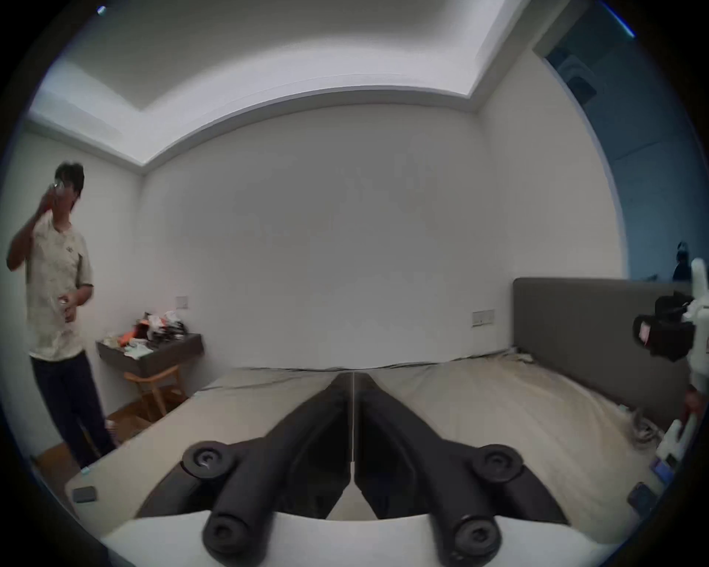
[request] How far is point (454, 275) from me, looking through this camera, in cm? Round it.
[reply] 120
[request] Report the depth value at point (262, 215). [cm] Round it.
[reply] 123
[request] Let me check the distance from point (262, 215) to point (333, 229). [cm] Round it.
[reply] 48
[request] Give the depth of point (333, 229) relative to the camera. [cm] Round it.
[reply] 122
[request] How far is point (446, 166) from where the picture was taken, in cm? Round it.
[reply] 117
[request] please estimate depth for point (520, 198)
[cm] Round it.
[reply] 107
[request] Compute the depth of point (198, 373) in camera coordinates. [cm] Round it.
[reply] 132
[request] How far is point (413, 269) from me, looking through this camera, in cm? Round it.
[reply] 121
